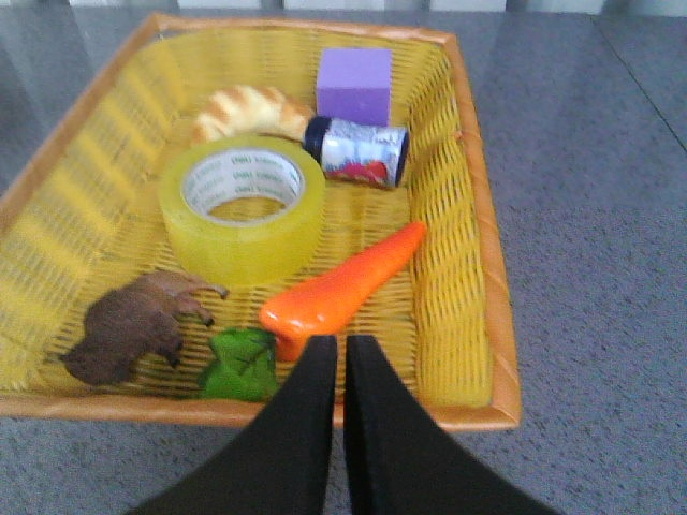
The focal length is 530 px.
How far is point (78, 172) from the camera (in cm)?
35.7
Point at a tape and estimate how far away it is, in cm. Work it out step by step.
Position in the image: (256, 251)
Edge pixels: (162, 214), (323, 207)
Size in the image = √((323 − 162)² + (214 − 207)²) = 161 px
Physical size ≈ 10.2 cm
Depth = focal length × physical size / size in the image = 530 × 10.2 / 161 = 33.6 cm
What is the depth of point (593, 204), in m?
0.43
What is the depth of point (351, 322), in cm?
33.4
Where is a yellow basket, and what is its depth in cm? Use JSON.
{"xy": [82, 230], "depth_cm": 35.3}
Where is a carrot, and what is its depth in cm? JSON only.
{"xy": [320, 305], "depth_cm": 30.4}
